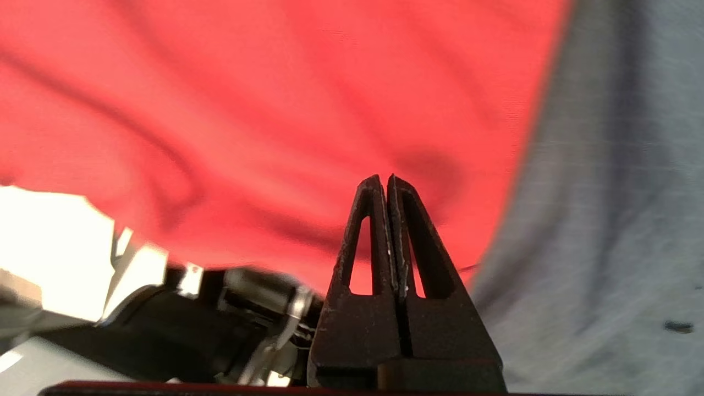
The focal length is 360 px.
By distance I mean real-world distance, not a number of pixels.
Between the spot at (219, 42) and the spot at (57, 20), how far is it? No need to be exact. Roughly 6 centimeters in a straight line.
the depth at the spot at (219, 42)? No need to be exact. 14 centimeters or so.
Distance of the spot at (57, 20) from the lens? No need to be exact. Around 14 centimeters.
